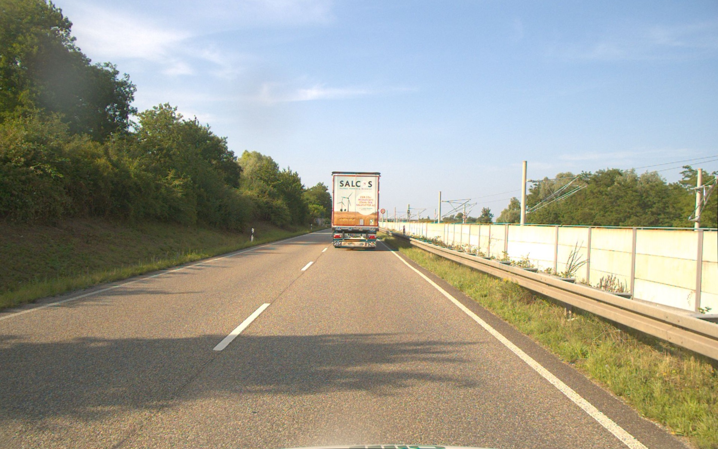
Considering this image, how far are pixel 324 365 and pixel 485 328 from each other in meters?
3.32

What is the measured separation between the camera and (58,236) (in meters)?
21.3

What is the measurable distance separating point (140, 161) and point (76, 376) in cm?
3215

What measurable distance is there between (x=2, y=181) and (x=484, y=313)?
15.5 metres

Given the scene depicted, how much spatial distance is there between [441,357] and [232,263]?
15.7m

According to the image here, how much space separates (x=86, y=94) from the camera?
144ft

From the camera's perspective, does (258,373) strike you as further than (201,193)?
No

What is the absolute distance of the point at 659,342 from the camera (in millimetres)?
6741

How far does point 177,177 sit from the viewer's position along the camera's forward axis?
3838 centimetres

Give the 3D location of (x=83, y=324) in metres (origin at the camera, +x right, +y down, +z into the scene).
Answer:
(-4.16, 1.46, 8.92)

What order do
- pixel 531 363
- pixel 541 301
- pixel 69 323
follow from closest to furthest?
pixel 531 363, pixel 69 323, pixel 541 301

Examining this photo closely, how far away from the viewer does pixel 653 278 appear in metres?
24.4

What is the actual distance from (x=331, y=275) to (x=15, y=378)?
12.2 m

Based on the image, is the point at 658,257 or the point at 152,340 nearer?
the point at 152,340

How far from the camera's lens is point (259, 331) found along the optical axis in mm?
8631

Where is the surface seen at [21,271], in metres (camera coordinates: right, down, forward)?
(-8.93, 1.25, 15.70)

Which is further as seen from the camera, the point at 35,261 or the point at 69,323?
the point at 35,261

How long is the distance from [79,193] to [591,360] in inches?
964

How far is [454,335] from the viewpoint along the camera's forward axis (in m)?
8.56

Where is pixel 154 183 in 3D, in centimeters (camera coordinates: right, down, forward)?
(-1244, -210, 3564)

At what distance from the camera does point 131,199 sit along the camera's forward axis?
29.2 meters

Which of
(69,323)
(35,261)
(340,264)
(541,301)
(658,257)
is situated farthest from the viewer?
(658,257)

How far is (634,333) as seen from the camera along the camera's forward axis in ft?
24.9
